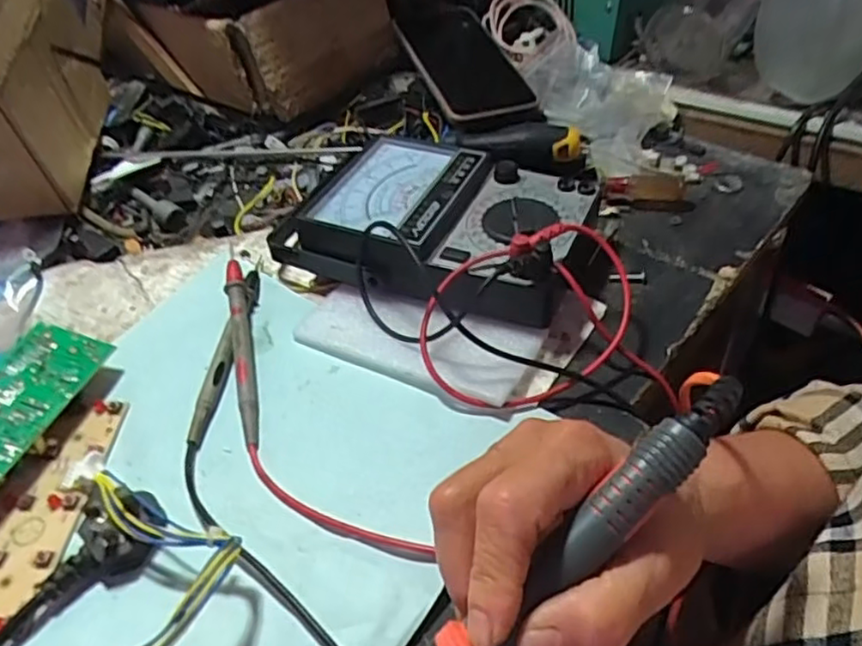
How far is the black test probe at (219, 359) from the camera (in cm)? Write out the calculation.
Edge pixels: (258, 272), (190, 445)
Real span ~ 10.9 cm
Span in pixels = sqrt((258 - 190)**2 + (445 - 272)**2) = 186 px
Focal length ~ 670 px
Distance = focal length * real span / span in pixels = 670 * 10.9 / 186 = 39.3 cm
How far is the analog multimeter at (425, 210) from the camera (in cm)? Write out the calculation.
Edge pixels: (272, 232), (559, 301)
Real span ~ 18.8 cm
Span in pixels = sqrt((559 - 272)**2 + (301 - 232)**2) = 295 px
Distance = focal length * real span / span in pixels = 670 * 18.8 / 295 = 42.7 cm
